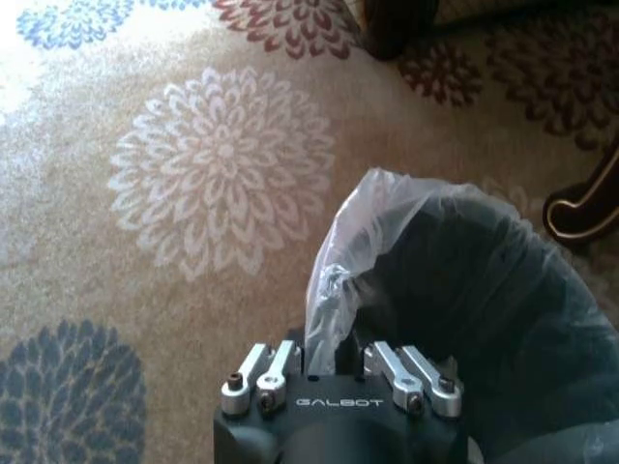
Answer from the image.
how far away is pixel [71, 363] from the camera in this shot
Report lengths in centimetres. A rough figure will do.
49 cm from the camera.
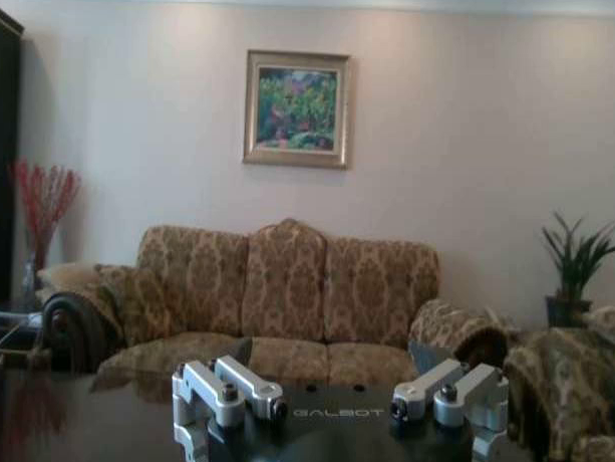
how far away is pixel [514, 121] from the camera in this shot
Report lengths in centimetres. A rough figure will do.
243 cm from the camera.
